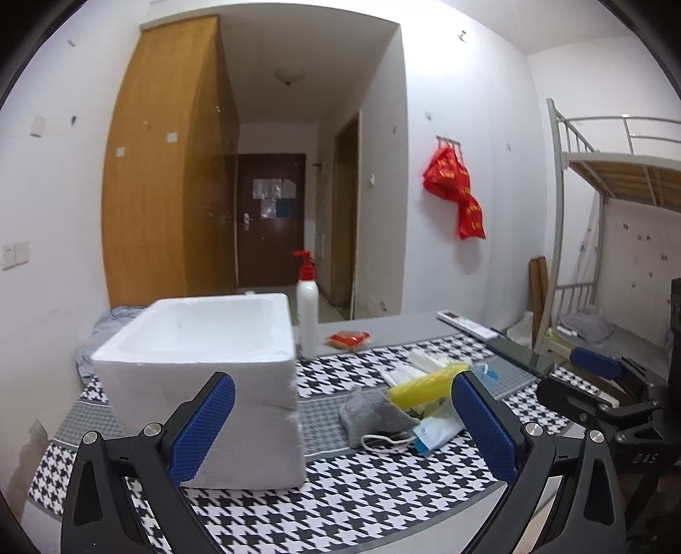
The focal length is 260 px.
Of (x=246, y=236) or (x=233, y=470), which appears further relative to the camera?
(x=246, y=236)

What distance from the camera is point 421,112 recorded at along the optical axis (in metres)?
1.289

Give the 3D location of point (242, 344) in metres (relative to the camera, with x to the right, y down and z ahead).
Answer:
(-0.134, 0.064, 0.330)

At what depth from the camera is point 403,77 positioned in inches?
47.92

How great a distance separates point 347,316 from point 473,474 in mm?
2538

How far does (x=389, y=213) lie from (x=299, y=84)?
1967 millimetres

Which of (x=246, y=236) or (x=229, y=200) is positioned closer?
(x=229, y=200)

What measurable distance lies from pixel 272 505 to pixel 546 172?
9.486 feet

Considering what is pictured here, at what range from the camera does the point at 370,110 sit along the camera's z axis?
173.9 cm

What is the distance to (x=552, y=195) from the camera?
1.734 m

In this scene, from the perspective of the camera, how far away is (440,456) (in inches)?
10.07

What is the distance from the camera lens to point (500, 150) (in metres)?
1.521

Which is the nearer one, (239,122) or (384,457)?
(384,457)

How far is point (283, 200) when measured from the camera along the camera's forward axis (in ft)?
12.095

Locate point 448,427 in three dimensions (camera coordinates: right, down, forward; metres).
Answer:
(0.135, 0.167, 0.285)

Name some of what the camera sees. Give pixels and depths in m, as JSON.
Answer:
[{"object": "pump bottle", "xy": [307, 315], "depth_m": 0.460}, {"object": "grey pouch", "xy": [373, 411], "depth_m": 0.275}, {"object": "houndstooth table", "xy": [341, 503], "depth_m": 0.200}, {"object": "yellow sponge", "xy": [426, 384], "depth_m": 0.295}, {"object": "pale blue packet", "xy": [436, 433], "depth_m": 0.274}, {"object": "white foam box", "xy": [204, 367], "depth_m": 0.162}]

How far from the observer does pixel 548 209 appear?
180.3 centimetres

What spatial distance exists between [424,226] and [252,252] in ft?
9.624
